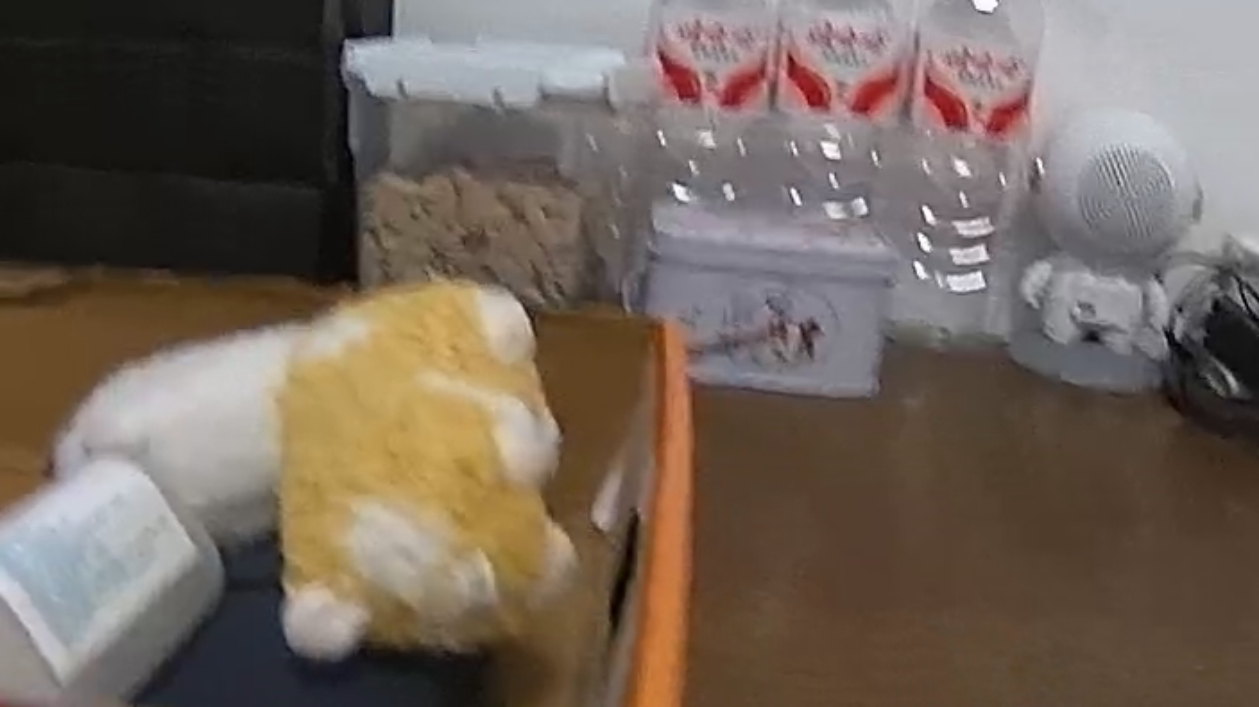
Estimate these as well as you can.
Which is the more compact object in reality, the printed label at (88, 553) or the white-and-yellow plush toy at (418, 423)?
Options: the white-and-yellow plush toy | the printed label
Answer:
the printed label
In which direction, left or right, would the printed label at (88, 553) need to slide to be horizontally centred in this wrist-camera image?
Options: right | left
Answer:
right
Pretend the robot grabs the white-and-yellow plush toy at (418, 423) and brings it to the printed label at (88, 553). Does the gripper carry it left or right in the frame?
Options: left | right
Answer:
left
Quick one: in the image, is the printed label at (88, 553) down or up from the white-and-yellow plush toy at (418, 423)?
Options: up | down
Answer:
down
